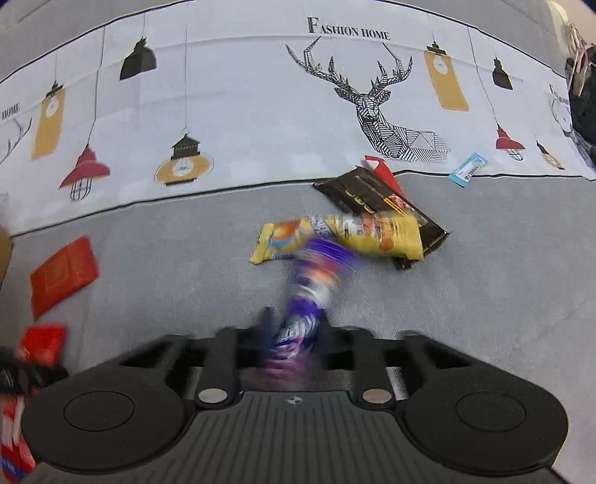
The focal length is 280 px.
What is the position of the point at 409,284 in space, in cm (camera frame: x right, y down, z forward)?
(8.0, 2.5, 18.5)

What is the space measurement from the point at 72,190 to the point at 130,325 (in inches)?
8.49

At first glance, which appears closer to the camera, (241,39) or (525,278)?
(525,278)

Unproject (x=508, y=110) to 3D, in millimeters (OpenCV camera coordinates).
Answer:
(387, -254, 349)

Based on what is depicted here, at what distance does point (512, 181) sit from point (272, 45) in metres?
0.374

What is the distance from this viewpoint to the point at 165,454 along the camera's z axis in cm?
3.6

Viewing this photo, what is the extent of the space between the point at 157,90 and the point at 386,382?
0.371 metres

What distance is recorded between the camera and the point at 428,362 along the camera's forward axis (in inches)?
2.71

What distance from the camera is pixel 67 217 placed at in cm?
22.9

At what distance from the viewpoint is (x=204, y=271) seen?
19.1cm

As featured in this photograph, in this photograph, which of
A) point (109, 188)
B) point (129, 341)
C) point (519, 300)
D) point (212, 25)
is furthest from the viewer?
point (212, 25)

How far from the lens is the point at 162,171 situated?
0.859 feet

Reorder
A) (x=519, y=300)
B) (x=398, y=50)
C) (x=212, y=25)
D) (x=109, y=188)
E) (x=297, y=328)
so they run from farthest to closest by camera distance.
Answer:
1. (x=398, y=50)
2. (x=212, y=25)
3. (x=109, y=188)
4. (x=519, y=300)
5. (x=297, y=328)

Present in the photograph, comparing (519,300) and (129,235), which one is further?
(129,235)

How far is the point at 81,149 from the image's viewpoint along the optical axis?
262mm

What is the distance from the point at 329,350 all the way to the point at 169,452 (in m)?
0.063

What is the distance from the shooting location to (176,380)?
0.214 ft

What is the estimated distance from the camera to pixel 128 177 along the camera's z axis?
25.7 centimetres

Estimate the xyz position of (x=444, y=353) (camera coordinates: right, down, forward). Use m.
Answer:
(0.045, 0.032, 0.072)

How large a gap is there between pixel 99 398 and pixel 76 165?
34.1 cm

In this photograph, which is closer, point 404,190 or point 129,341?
point 129,341

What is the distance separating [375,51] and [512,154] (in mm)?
267

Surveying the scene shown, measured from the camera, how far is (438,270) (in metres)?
0.193
